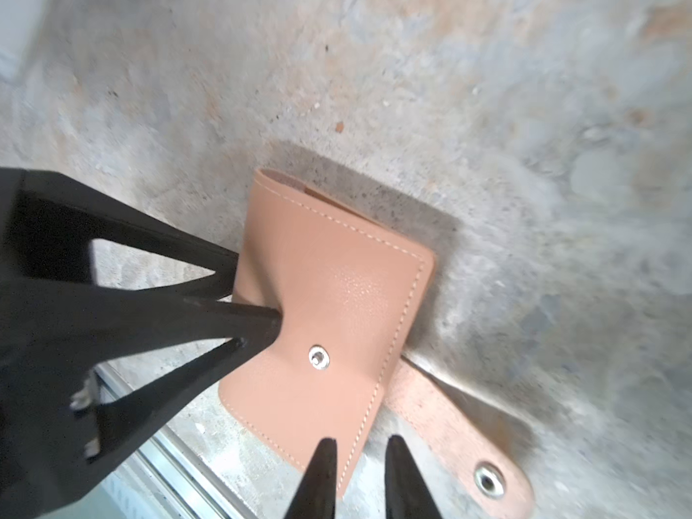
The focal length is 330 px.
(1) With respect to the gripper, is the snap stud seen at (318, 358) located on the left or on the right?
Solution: left
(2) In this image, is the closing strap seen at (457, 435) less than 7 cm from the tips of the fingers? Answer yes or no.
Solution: yes
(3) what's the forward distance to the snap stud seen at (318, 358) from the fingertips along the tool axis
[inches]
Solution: 1.4
